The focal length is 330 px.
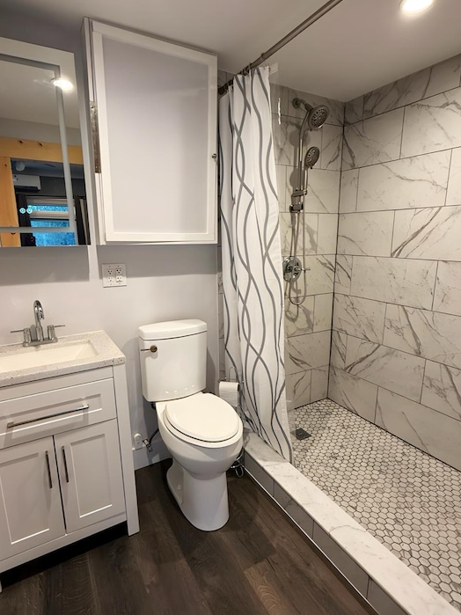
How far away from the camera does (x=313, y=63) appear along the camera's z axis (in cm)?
184

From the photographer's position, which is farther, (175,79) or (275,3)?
(175,79)

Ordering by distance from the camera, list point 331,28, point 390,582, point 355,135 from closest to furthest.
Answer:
1. point 390,582
2. point 331,28
3. point 355,135

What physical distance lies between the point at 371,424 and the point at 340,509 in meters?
1.00

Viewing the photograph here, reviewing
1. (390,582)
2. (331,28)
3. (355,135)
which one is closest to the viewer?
(390,582)

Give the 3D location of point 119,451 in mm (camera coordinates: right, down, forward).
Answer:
(-504, 653, 1482)

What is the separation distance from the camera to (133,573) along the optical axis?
4.62 ft

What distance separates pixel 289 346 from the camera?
2.46 metres

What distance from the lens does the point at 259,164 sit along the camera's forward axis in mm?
1665

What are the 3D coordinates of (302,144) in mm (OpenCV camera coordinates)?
(477, -1084, 2200)

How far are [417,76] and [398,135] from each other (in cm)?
30

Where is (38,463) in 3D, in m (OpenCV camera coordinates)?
(-0.77, 0.63, 1.31)

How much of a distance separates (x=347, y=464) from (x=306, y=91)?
2402 millimetres

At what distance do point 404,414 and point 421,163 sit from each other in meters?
1.58

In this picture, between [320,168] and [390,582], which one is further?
[320,168]

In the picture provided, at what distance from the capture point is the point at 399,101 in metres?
2.02

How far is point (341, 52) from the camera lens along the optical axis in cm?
173

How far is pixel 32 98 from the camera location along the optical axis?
1435mm

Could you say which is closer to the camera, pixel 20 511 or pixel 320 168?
pixel 20 511

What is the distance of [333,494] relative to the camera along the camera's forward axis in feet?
5.78

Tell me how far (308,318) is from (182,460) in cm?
144

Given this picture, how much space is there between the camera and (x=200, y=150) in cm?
179

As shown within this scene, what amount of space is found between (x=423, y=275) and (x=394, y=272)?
190 millimetres
